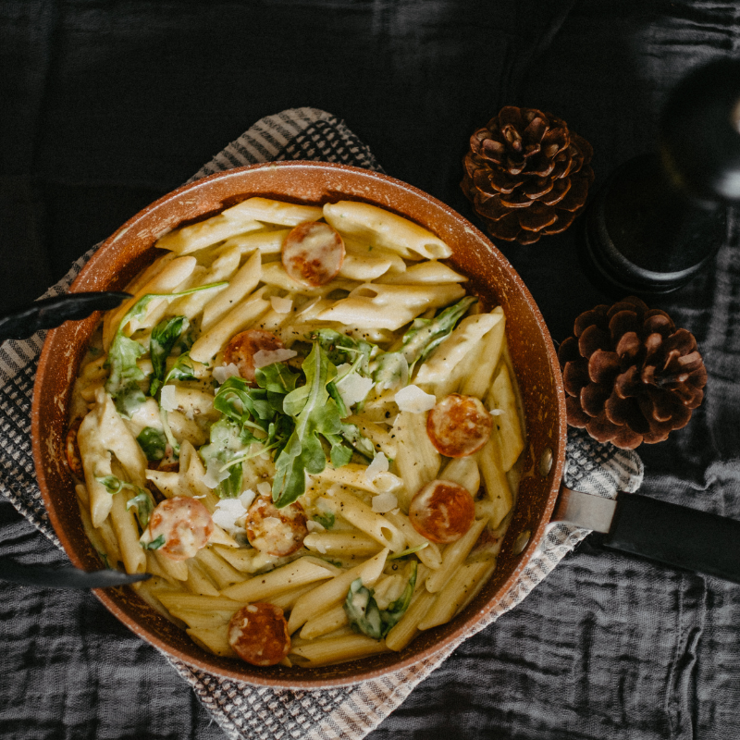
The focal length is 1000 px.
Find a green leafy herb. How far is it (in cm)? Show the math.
Position in the image: (309, 429)
Edges: (287, 505), (326, 353)
Apparent size = √((326 - 287)² + (505 - 353)²) = 157 px
Real size ≈ 7.5 cm
Depth = focal length × real size / apparent size = 1000 × 7.5 / 157 = 47.8 cm
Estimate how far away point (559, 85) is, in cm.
56.0
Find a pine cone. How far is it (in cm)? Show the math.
Position in the image: (630, 375)
Edges: (580, 315), (678, 428)
Apparent size = √((678 - 580)² + (428 - 315)²) = 150 px
Real size ≈ 7.5 cm
Depth = focal length × real size / apparent size = 1000 × 7.5 / 150 = 50.0 cm
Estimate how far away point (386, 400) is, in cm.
49.6
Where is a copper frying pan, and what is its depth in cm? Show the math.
Position in the image: (310, 191)
Edges: (36, 384), (561, 402)
Apparent size = √((561 - 36)² + (402 - 384)²) = 525 px
Real size ≈ 25.9 cm
Depth = focal length × real size / apparent size = 1000 × 25.9 / 525 = 49.3 cm
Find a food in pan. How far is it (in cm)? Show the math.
Position in the image: (299, 435)
Edges: (269, 202), (328, 660)
Apparent size = √((328 - 269)² + (660 - 202)²) = 462 px
Real size ≈ 22.9 cm
Depth = focal length × real size / apparent size = 1000 × 22.9 / 462 = 49.6 cm
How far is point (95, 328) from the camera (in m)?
0.514
